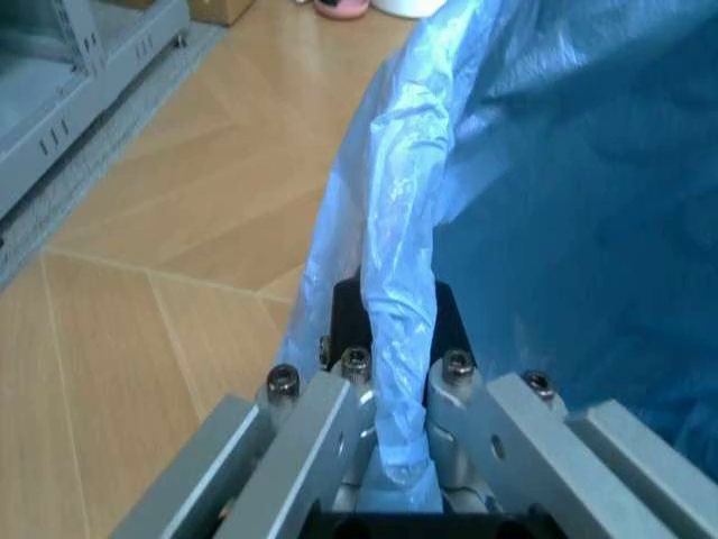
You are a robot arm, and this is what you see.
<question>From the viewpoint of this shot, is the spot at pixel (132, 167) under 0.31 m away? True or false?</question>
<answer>false</answer>
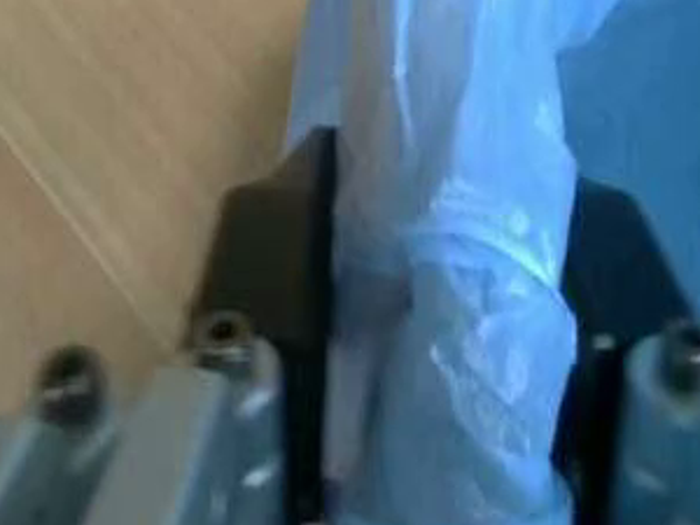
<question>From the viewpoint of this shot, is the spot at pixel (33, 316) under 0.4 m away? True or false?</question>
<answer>true</answer>
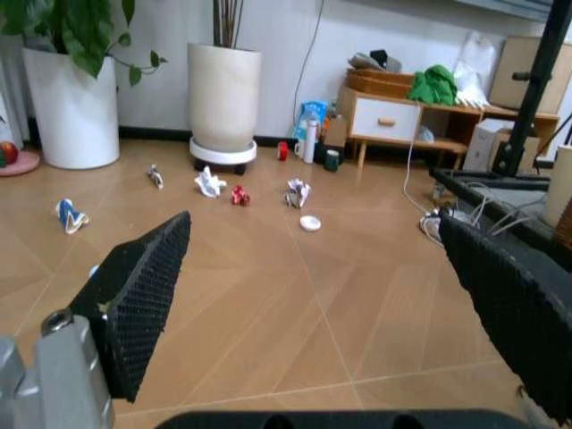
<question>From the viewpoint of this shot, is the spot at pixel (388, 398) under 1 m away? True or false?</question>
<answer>true</answer>
